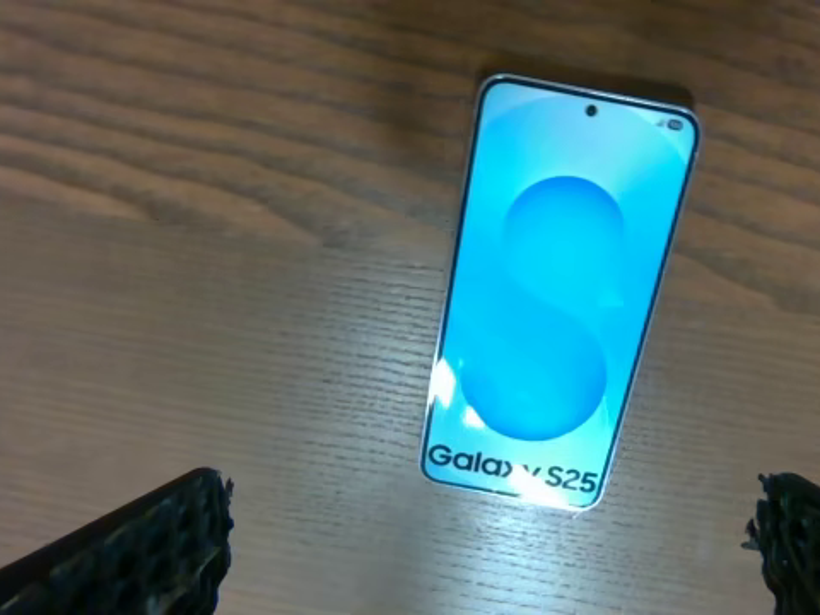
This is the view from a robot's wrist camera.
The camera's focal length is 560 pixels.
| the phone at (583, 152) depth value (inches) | 7 |
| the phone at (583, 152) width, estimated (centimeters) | 7 |
